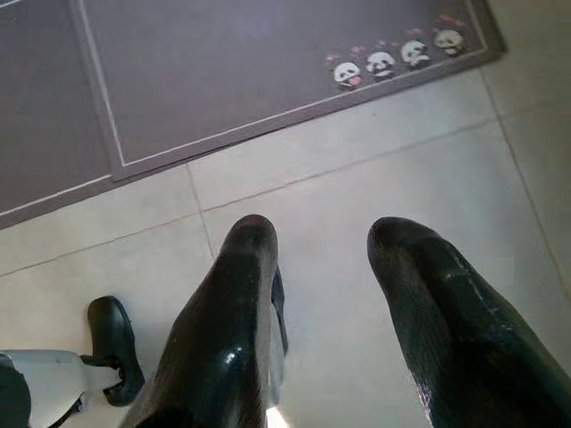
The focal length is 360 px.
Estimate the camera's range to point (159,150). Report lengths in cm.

67.7

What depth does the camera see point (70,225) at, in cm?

67.9

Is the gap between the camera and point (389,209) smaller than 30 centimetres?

no

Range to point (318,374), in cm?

63.6

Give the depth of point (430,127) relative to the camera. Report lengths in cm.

65.7

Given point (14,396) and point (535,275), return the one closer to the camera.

point (14,396)

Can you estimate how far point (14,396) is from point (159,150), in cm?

44.6

